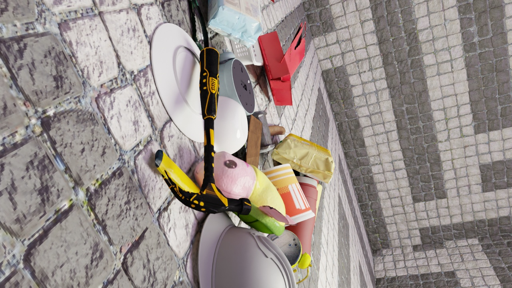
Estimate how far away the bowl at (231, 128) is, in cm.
68.3
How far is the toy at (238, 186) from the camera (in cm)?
63.1
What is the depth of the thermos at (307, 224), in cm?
88.5
